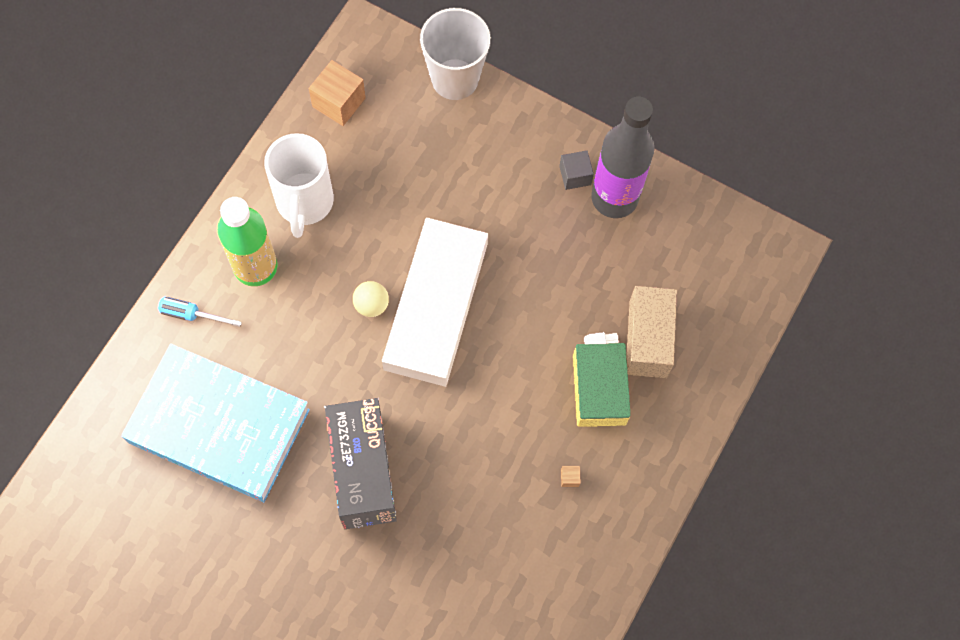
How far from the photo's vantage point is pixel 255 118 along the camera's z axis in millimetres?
2678

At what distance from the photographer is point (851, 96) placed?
2720mm

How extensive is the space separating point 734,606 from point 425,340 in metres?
1.05

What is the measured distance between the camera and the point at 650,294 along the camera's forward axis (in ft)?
5.24

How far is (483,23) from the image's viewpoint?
5.457 feet

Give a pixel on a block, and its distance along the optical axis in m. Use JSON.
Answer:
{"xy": [570, 476], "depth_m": 1.560}

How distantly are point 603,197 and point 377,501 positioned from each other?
46.6 centimetres

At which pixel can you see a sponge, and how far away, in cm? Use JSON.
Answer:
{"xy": [601, 384], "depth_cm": 157.6}

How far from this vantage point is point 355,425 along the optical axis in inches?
59.69

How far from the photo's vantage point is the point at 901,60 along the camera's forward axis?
275.0 centimetres

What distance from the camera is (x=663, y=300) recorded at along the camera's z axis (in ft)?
5.24

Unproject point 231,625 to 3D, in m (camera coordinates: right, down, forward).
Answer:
(-0.278, 0.342, 1.517)

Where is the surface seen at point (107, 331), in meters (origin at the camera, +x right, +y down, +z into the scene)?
(-0.695, 0.021, 2.526)

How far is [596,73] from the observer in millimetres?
2726

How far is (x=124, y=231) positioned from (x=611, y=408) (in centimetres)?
135.0

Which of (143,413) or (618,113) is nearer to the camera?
(143,413)

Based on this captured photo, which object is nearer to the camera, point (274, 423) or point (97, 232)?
point (274, 423)

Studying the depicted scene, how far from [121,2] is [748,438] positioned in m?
1.52

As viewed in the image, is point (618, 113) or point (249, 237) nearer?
point (249, 237)
